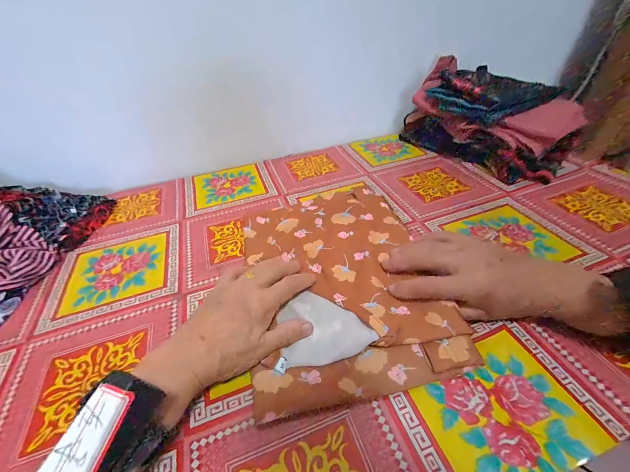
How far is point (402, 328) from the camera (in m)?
0.310
